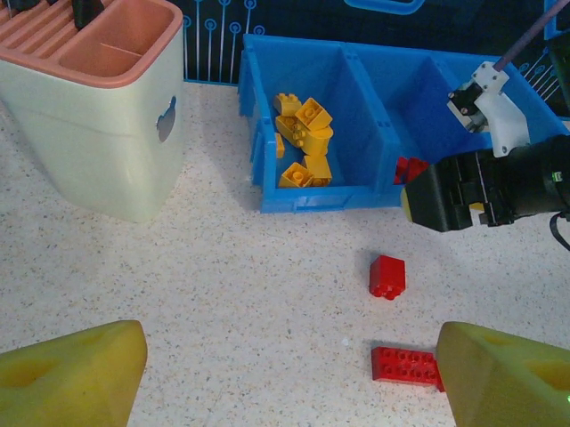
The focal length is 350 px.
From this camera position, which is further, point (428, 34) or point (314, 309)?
point (428, 34)

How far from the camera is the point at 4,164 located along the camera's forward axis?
0.42 meters

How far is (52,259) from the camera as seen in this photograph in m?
0.37

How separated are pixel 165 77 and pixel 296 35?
0.32 meters

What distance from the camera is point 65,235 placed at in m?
0.38

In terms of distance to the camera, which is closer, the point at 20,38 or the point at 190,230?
the point at 20,38

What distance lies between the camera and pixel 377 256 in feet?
1.48

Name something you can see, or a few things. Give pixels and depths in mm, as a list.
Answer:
- flat red brick (405,365): 362 mm

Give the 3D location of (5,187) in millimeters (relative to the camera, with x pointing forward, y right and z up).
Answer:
(401, -326, 30)

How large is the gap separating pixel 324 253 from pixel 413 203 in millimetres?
147

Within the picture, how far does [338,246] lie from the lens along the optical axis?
1.470 ft

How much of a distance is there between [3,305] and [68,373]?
14.25 inches

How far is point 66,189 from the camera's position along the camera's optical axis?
0.38 metres

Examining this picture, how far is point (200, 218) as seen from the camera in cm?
43.0

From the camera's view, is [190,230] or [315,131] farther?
[315,131]

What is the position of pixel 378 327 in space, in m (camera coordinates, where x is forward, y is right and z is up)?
(0.398, 0.108, -0.132)

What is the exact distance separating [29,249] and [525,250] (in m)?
0.65

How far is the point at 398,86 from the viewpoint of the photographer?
57.7cm
